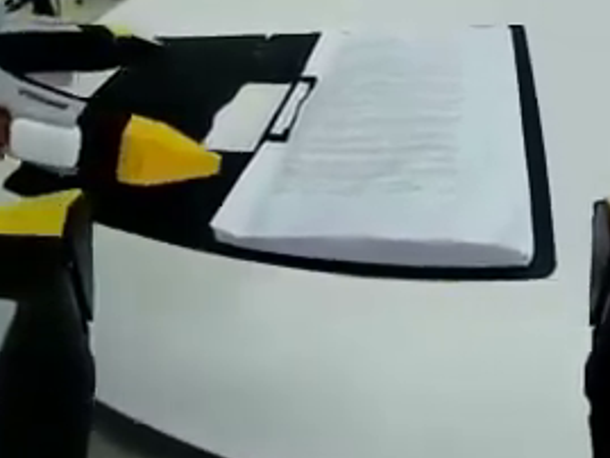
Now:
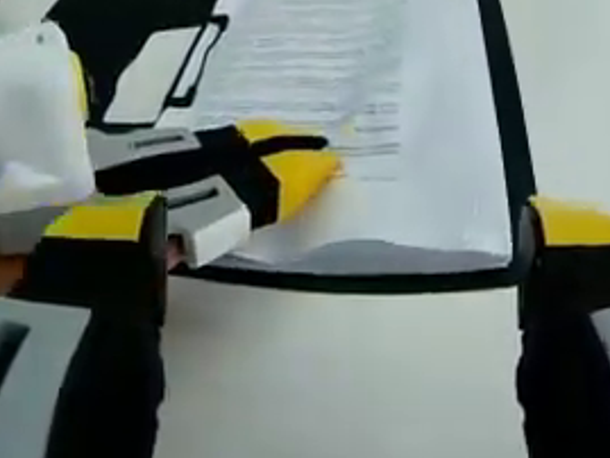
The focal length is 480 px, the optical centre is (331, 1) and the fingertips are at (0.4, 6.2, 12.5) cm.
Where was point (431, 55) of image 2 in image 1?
[480, 120]
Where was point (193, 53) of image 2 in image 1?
[286, 103]
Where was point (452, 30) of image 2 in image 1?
[496, 103]
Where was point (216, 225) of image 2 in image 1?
[310, 228]
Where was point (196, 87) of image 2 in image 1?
[291, 128]
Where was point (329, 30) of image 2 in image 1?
[396, 96]
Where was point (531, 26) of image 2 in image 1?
[557, 104]
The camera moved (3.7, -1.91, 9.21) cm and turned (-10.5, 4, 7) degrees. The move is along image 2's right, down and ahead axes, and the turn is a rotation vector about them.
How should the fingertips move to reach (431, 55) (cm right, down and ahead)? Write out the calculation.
Same point in image 1: (480, 120)
Lens distortion: too large to triangulate
Depth by eye ≈ 28.5 cm
Right of the camera ≈ 6.1 cm
Down from the camera ≈ 3.3 cm
From the fingertips = (right, down, depth) - fingertips = (6.1, 3.3, 28.5) - (0.4, 6.2, 12.5) = (5.7, -2.9, 16.0) cm
Would closing now pinch that exact spot? no
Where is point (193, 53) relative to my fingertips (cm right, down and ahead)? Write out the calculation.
Same point in image 1: (286, 103)
Lens distortion: small
Corrected for the turn = (286, 103) rotated by (10.5, -4, -7) degrees = (261, 21)
Shift in x = 261 - 193 = 68 px
Pixels from centre = 261 - 331 = -70 px
Depth = (focal length * move right - pixels from centre * move ahead) / shift = (480 * 3.7 - (-70) * 9.21) / 68 = (1776 - (-644.7)) / 68 = 2420.7 / 68 = 35.6 cm
Right of the camera ≈ -10.6 cm
Down from the camera ≈ 4.0 cm
From the fingertips = (right, down, depth) - fingertips = (-10.6, 4.0, 35.6) - (0.4, 6.2, 12.5) = (-11.0, -2.2, 23.1) cm
Would closing now pinch that exact spot? no
